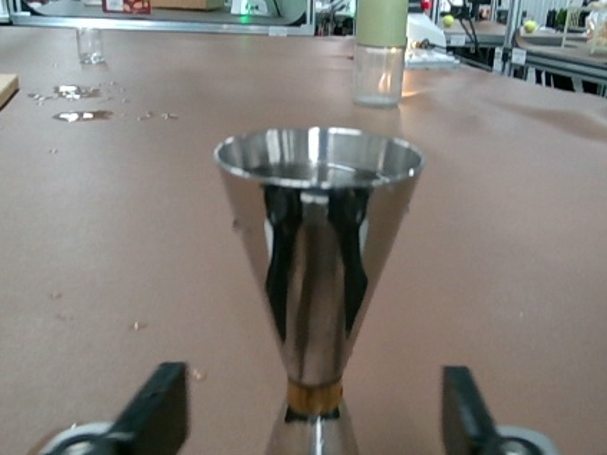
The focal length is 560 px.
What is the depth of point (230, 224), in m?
0.366
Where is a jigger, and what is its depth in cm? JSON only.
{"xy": [319, 195], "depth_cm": 12.3}
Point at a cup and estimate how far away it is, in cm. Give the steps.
Pixel: (376, 66)
Opposite edges: (353, 75), (401, 77)
Apparent span = √((401 − 353)² + (77 − 75)²) = 48 px
Physical span ≈ 6.9 cm
Distance = focal length × physical span ÷ apparent span = 560 × 6.9 ÷ 48 = 80.5 cm
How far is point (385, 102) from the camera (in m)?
0.786
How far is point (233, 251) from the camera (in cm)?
32.9
